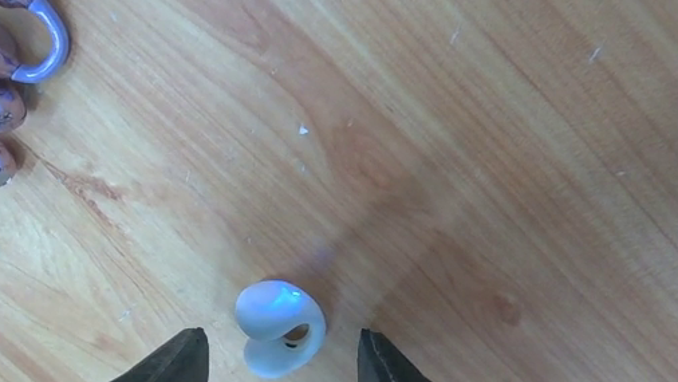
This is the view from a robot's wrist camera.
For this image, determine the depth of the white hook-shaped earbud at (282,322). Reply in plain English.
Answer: The camera sees the white hook-shaped earbud at (282,322) at a depth of 14.9 cm.
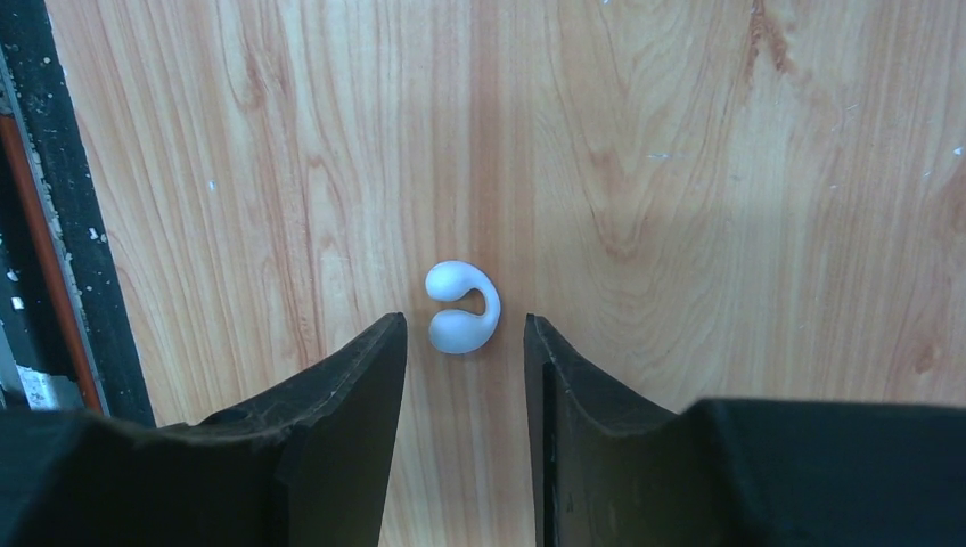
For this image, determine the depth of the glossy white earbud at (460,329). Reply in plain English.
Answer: The camera sees the glossy white earbud at (460,329) at a depth of 15.3 cm.
